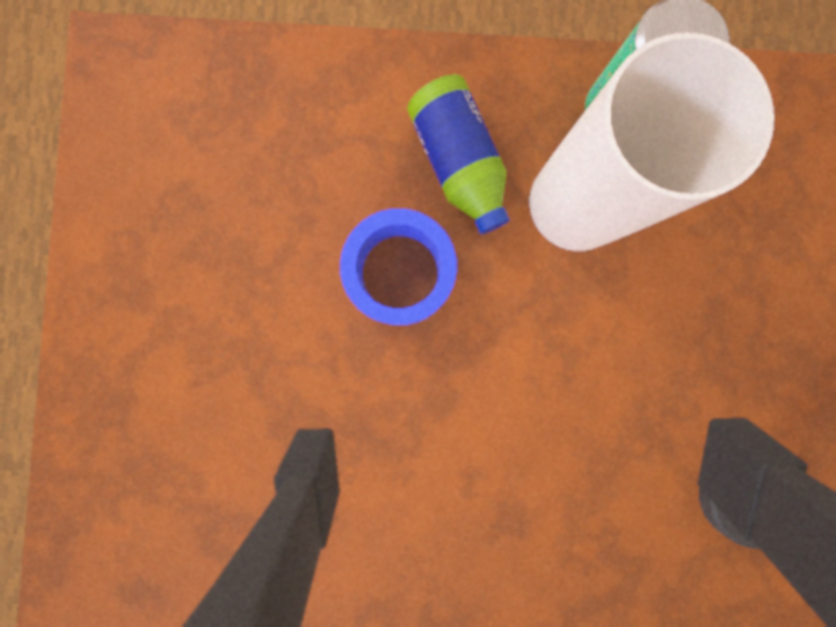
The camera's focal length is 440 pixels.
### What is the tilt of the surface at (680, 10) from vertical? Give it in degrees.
90

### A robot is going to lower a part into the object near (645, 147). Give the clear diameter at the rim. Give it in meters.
0.096

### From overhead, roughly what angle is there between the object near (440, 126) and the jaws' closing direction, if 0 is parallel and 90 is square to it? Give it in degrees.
68

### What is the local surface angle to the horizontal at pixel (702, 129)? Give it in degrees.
90

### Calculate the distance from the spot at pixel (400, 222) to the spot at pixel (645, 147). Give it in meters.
0.224

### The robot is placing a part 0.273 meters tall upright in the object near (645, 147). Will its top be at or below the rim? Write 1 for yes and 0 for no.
0

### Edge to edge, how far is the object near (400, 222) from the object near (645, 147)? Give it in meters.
0.092

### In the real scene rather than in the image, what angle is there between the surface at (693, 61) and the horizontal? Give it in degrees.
90

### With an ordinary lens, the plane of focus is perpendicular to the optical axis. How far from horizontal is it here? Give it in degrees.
2

